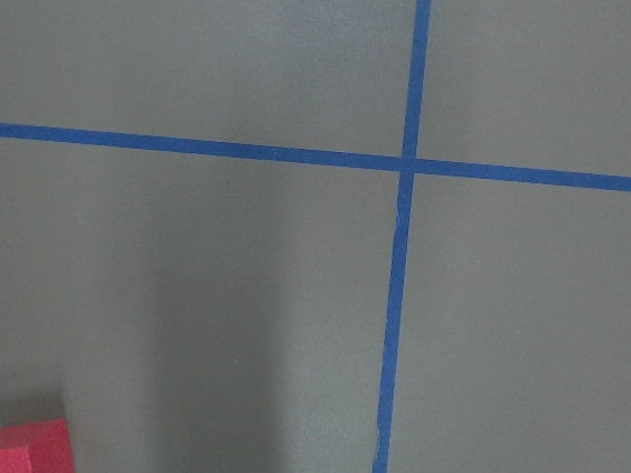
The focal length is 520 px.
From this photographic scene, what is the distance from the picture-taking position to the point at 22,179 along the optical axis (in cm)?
36.2

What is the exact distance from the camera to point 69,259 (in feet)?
1.192

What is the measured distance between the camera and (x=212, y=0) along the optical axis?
359mm

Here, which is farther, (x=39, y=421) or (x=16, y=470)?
(x=39, y=421)

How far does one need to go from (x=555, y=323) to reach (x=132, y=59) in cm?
35.0

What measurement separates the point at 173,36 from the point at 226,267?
168 millimetres

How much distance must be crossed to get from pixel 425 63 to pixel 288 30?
99 mm

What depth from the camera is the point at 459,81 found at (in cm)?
36.0

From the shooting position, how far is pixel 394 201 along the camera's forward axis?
14.27 inches

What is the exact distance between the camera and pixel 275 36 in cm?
36.0

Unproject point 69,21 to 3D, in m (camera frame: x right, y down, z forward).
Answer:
(-0.175, -0.153, 0.360)

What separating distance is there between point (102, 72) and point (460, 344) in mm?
317

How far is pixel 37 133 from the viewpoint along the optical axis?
360mm

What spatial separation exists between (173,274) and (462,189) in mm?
211

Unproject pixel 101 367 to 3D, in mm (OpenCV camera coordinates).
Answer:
(-152, 93, 364)

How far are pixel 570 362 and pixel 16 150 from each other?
0.418 meters

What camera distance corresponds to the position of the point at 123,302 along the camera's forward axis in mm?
364

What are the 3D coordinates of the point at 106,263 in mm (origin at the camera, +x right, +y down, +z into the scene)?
(-148, 19, 364)

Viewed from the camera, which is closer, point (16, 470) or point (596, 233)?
point (16, 470)

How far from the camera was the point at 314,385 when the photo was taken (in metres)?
0.365
